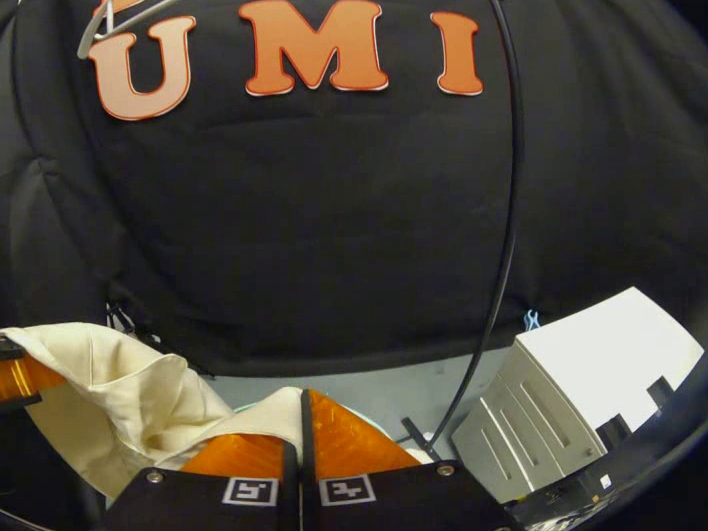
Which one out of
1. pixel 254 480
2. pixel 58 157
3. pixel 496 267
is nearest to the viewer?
pixel 254 480

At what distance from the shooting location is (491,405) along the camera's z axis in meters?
0.680

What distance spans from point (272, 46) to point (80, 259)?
897mm

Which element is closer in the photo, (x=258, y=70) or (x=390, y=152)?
(x=258, y=70)

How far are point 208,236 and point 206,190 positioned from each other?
0.505ft

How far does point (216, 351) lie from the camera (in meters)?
1.075

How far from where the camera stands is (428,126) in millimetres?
786

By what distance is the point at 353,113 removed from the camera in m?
0.733

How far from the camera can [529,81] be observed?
797 millimetres

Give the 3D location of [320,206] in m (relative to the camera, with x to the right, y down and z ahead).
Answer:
(-0.088, -0.180, 0.843)

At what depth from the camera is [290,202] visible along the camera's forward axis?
2.701 feet

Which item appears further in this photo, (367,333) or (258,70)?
(367,333)

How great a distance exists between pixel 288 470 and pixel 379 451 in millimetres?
32

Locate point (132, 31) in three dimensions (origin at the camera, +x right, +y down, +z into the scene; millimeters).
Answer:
(-533, -693, 456)

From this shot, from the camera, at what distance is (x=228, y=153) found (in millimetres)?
723

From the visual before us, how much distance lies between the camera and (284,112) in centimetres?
69.8

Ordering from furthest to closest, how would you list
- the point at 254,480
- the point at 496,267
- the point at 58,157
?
the point at 496,267 → the point at 58,157 → the point at 254,480

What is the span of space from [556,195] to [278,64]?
1058mm

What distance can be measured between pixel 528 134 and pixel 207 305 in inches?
49.53

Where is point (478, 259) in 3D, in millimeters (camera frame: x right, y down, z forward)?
(424, -16, 1027)

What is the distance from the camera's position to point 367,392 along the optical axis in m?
1.111

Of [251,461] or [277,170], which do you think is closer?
[251,461]

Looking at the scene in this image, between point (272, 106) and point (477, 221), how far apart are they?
709mm
